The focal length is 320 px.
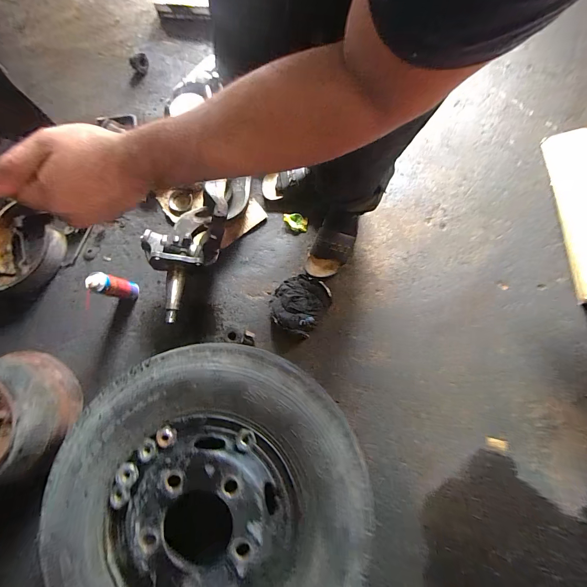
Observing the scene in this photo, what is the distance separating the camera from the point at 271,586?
2.116 ft

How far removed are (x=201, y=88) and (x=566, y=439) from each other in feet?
4.856

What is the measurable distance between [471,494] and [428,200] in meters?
0.846

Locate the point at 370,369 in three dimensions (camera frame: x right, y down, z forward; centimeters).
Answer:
(22.1, 21.8, 89.9)

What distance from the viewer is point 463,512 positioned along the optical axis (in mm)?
836

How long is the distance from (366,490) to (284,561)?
219 millimetres

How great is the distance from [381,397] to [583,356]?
55.6 centimetres

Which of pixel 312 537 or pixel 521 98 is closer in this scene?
pixel 312 537

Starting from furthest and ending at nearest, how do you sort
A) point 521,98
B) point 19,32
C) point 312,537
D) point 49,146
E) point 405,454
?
point 19,32
point 521,98
point 405,454
point 312,537
point 49,146

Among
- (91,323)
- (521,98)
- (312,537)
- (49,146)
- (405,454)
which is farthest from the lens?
(521,98)

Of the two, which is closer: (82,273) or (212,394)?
(212,394)

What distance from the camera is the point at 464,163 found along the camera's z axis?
1.022m

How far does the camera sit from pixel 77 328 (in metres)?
0.941

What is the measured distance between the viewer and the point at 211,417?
0.698 meters

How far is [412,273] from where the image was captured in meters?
0.945

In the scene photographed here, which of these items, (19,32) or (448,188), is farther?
(19,32)

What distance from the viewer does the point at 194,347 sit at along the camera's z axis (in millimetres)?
756

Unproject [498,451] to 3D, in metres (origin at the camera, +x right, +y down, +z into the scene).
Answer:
(0.548, 0.423, 0.842)

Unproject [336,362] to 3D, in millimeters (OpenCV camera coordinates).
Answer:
(121, 194, 894)

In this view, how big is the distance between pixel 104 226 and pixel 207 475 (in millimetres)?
795

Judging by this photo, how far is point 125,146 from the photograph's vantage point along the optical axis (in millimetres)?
263

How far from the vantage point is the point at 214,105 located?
265 mm

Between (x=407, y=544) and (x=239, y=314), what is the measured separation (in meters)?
0.751
